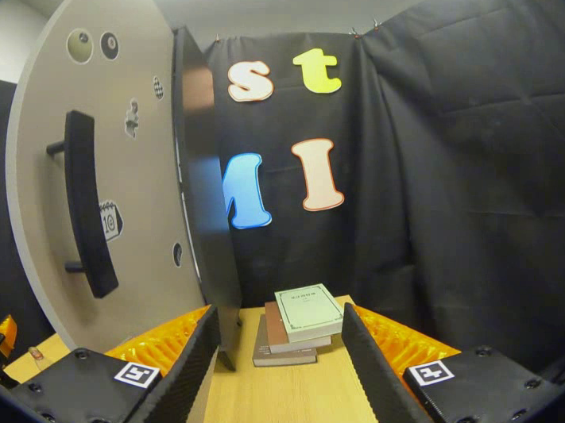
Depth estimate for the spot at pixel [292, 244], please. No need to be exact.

The camera is separated from the spot at pixel [292, 244] by 0.87 meters.

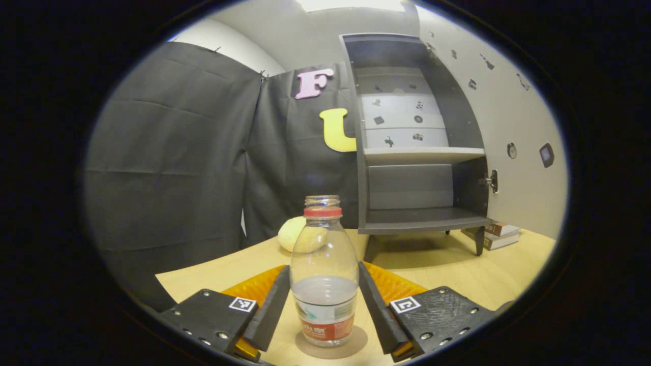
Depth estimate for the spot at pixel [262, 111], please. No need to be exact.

The camera is separated from the spot at pixel [262, 111] by 0.95 meters.

